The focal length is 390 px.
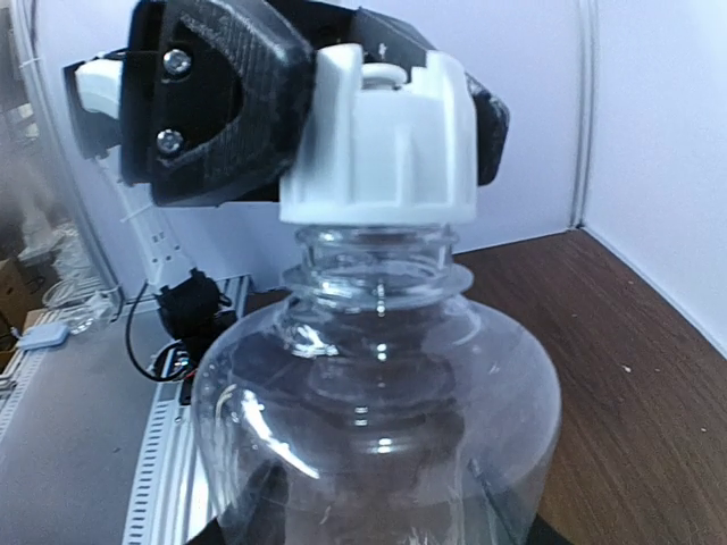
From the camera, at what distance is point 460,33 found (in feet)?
1.815

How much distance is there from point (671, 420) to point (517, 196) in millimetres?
518

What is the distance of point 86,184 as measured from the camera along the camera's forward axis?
1.848 feet

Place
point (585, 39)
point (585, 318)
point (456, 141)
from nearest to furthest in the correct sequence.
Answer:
point (456, 141) → point (585, 318) → point (585, 39)

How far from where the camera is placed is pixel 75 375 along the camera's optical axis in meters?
0.531

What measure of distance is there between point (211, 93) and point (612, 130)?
0.762m

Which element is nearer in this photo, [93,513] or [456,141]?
[456,141]

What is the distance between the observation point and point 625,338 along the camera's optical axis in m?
0.471

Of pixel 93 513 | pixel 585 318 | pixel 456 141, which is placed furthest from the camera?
pixel 585 318

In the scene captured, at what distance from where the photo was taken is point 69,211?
56.8 cm

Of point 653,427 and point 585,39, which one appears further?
point 585,39

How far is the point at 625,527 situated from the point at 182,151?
45.0cm

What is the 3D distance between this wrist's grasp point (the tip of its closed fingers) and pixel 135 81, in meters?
0.136

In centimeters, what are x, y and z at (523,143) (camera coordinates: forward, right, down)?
(67.9, 29.8, -24.5)

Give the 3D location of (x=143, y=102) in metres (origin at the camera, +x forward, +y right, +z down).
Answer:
(0.100, -0.071, -0.053)

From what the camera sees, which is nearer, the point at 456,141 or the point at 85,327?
the point at 456,141

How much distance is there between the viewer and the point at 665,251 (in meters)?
0.534

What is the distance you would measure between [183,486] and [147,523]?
6.7cm

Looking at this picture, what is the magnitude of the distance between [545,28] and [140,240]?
75.1 cm

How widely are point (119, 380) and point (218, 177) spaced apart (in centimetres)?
61.4

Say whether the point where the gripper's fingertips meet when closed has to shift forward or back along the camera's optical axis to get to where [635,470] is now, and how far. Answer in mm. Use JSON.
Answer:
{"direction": "forward", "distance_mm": 218}

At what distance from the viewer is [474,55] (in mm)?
576

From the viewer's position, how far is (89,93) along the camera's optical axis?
29.6cm

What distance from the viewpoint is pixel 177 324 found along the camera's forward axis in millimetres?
461

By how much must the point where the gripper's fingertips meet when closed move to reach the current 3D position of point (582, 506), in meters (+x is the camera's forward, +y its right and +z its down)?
(0.204, 0.213, 0.183)

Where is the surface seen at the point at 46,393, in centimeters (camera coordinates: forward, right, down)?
(49.2, -57.4, 21.8)

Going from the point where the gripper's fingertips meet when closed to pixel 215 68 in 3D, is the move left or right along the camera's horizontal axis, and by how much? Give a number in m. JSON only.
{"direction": "left", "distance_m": 0.041}
